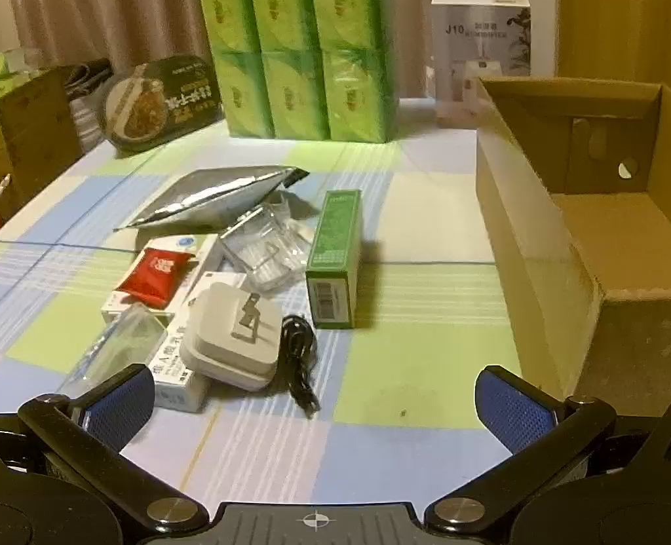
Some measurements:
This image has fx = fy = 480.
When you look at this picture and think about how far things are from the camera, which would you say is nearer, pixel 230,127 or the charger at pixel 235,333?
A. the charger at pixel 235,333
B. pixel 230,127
A

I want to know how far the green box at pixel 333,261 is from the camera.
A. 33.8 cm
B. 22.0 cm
A

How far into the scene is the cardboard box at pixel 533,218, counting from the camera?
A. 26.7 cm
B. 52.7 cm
A

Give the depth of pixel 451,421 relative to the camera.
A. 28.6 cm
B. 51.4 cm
A

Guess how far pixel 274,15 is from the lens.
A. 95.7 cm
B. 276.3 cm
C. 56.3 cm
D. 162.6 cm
C

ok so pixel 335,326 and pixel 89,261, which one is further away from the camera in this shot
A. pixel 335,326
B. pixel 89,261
B

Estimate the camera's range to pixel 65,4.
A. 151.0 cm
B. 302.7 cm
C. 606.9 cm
A

